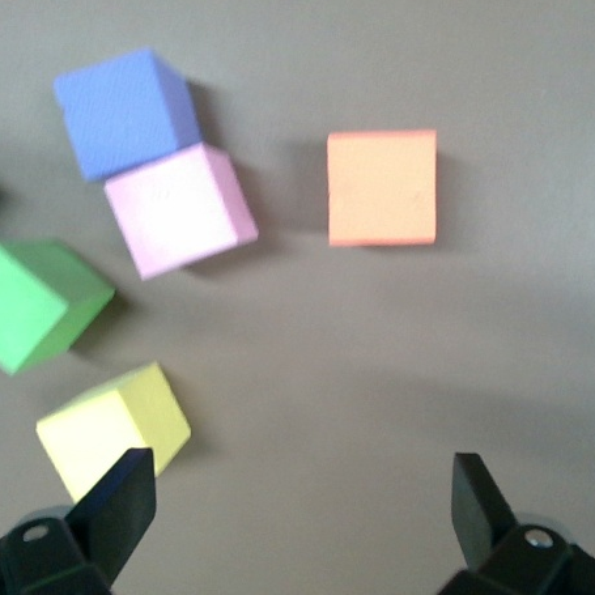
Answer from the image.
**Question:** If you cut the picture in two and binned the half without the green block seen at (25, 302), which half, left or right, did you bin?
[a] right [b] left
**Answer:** [a] right

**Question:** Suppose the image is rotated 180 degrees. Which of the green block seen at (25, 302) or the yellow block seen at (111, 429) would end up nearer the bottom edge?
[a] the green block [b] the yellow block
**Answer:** [a] the green block

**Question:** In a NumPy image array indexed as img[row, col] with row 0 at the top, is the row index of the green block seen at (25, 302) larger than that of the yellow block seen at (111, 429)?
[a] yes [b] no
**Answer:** [b] no

